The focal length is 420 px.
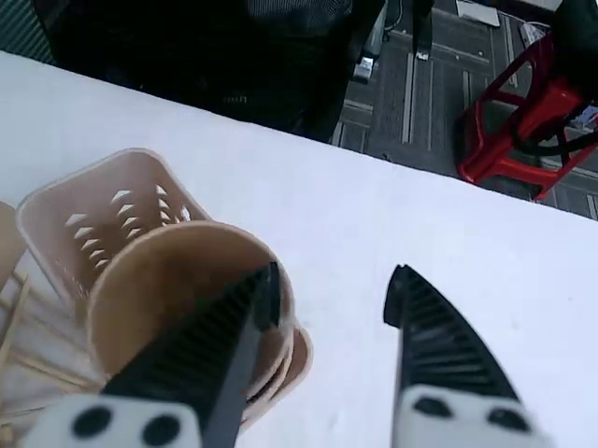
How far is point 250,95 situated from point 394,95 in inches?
38.94

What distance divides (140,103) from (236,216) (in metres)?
0.164

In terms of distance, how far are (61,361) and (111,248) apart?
4.20 inches

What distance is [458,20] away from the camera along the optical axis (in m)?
1.931

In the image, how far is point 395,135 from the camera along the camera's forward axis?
4.955 ft

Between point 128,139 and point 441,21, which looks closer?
point 128,139

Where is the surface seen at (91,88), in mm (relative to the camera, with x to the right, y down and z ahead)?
(-223, -140, 436)

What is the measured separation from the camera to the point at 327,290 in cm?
38.2

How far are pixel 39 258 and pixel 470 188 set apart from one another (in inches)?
16.41

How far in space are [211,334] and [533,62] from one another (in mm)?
1519

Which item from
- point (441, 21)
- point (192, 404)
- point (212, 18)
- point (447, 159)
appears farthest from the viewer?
point (441, 21)

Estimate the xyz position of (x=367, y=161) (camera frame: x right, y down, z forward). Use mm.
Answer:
(65, -70, 462)

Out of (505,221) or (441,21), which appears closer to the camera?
(505,221)

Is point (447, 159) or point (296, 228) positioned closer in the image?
point (296, 228)

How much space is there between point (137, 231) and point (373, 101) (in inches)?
55.70

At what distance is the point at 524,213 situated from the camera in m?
0.471

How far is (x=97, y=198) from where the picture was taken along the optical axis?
23.2 cm

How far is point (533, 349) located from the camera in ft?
1.295

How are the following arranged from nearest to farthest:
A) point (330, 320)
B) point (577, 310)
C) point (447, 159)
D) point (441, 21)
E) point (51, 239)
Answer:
point (51, 239) < point (330, 320) < point (577, 310) < point (447, 159) < point (441, 21)

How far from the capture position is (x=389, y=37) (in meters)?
1.767

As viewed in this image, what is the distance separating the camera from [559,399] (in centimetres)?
37.7

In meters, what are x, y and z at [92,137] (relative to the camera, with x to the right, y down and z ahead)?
(-0.207, -0.084, 0.408)

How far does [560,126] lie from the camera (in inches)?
50.86
